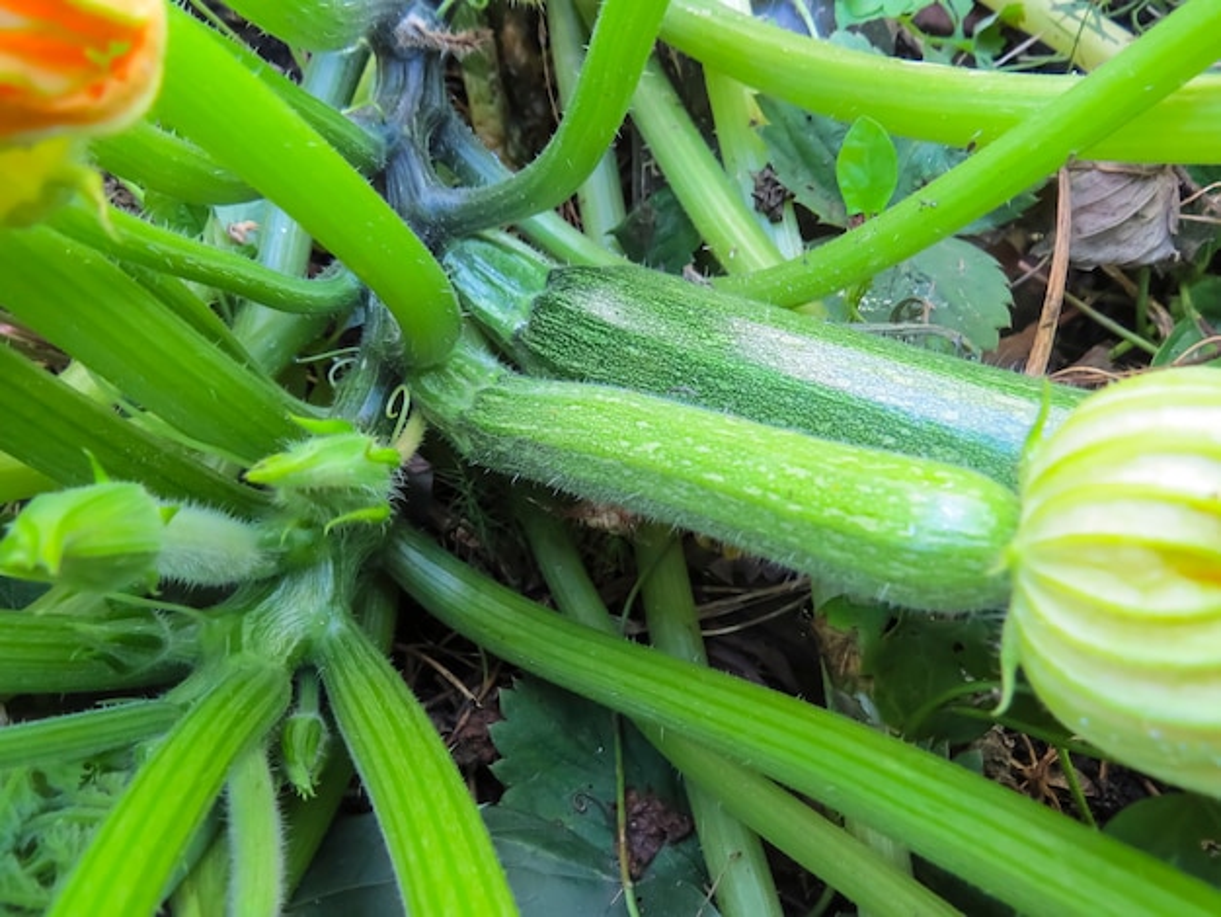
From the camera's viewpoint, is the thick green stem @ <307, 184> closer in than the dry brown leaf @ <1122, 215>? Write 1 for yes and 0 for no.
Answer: 1
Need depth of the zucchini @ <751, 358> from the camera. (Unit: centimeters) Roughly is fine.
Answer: 55
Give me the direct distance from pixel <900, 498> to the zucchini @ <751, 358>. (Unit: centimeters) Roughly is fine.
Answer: 12
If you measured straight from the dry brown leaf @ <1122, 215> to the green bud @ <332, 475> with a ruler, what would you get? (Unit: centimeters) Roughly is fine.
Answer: 34
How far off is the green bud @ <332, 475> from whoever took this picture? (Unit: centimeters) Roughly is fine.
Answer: 47
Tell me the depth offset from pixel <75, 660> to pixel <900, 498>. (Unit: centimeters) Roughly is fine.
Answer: -8
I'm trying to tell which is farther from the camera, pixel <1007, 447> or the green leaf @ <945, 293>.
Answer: green leaf @ <945, 293>
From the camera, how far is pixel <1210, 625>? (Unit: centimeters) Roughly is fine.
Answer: 40
